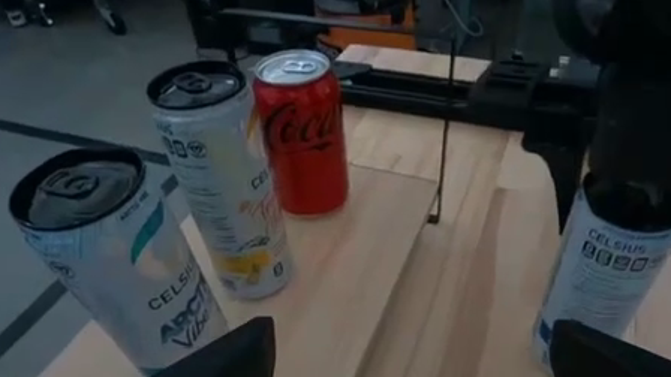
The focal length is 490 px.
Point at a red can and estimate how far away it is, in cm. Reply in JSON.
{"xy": [297, 84], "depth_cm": 33.3}
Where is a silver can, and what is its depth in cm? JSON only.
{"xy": [201, 94], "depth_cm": 25.6}
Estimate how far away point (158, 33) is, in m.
3.152
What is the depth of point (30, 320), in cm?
150.0
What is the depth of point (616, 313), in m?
0.282
